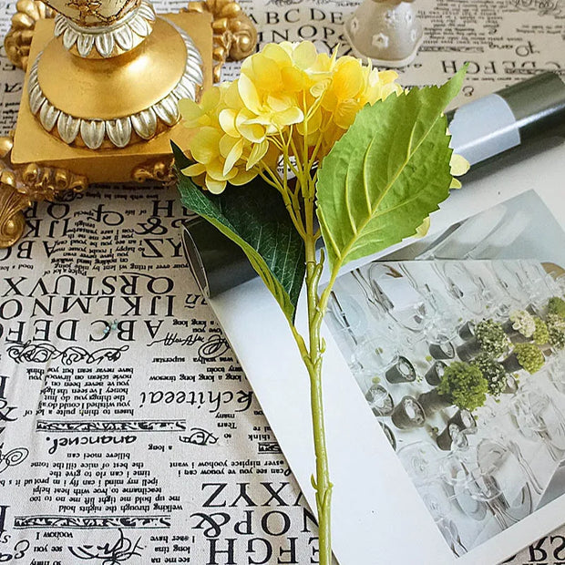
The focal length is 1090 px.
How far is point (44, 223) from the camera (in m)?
0.88
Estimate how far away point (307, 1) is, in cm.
100.4
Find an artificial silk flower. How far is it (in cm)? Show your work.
Location: (281, 115)
Edges: (190, 139), (398, 85)
Span in pixels = sqrt((398 - 190)^2 + (139 - 85)^2) = 215 px
Actual span: about 14.3 cm
Distance = focal length * actual span / span in pixels = 1090 * 14.3 / 215 = 72.5 cm
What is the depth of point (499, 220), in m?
0.86
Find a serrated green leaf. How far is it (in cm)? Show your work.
Location: (386, 173)
Edges: (330, 264), (459, 71)
Span in pixels = sqrt((459 - 330)^2 + (264 - 71)^2) = 232 px
Actual span: about 15.2 cm
Distance = focal length * actual span / span in pixels = 1090 * 15.2 / 232 = 71.4 cm
